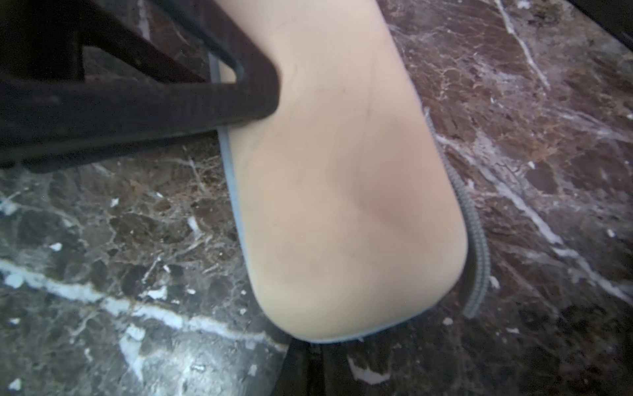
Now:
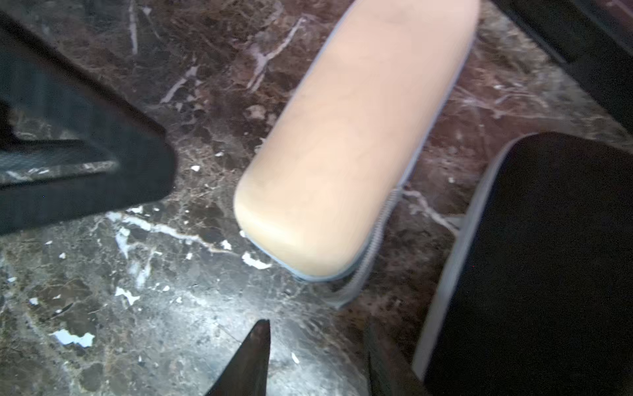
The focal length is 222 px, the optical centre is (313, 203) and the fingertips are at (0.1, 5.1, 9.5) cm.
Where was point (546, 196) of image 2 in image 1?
out of view
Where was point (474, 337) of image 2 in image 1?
out of view
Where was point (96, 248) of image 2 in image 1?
[83, 367]
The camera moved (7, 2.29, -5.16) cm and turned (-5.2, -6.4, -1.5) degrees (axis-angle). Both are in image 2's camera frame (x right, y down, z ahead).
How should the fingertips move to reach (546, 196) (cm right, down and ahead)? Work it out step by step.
Match in image 1: out of view, so can't triangulate
Depth ~ 10.0 cm
Right of the camera = (x - centre x) * depth / focal length = (546 - 313) * 10.0 / 222 = 10.5 cm
Down from the camera = (y - centre y) * depth / focal length = (196 - 203) * 10.0 / 222 = -0.3 cm
Offset = (right, down, depth) - fingertips = (10.5, -0.3, 10.0) - (0.1, 5.1, 9.5) = (10.4, -5.4, 0.5) cm
Between the fingers? no
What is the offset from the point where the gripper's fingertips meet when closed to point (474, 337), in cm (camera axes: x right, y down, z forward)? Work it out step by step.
Match in image 1: out of view, so can't triangulate
Depth ~ 9.6 cm
Right of the camera ~ 7.0 cm
Down from the camera ~ 5.4 cm
Offset = (right, down, depth) - fingertips = (7.0, 5.4, 9.6) - (0.1, 5.1, 9.5) = (6.9, 0.3, 0.1) cm
Between the fingers? no
